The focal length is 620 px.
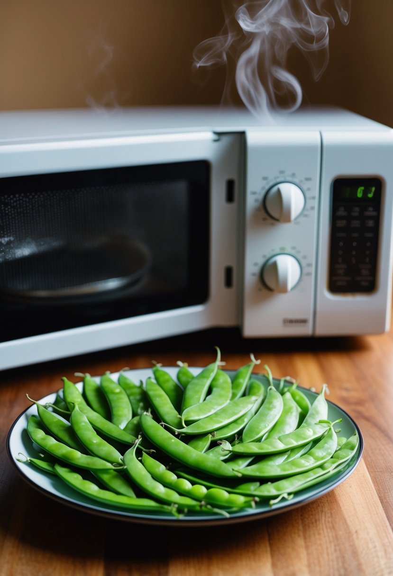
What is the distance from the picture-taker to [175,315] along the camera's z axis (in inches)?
39.9

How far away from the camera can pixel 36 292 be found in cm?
93

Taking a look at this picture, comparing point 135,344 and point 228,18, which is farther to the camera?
point 228,18

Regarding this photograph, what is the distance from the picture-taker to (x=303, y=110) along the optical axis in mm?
1229

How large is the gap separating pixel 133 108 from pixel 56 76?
194 mm

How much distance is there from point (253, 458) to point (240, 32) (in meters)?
1.03

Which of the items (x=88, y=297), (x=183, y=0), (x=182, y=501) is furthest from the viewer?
(x=183, y=0)

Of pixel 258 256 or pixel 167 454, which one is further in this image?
pixel 258 256

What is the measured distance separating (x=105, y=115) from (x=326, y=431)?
756 mm

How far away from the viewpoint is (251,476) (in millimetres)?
625

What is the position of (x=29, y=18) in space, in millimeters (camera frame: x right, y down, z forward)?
(-356, -574, 1308)

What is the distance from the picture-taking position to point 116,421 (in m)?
0.74

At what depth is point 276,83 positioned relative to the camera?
1.46 meters

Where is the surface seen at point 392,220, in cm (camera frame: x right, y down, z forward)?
(32, -11, 99)

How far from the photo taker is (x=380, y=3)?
1.36m

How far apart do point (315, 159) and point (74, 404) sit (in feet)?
1.71

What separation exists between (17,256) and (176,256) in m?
0.25

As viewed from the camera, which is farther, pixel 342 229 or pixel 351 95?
pixel 351 95

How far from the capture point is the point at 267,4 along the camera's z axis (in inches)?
48.2

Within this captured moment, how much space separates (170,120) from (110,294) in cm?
33

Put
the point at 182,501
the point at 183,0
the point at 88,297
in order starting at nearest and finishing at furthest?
the point at 182,501 → the point at 88,297 → the point at 183,0

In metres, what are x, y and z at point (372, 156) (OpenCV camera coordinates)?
(0.27, -0.21, 0.96)

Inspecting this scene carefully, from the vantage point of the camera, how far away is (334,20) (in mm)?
1375
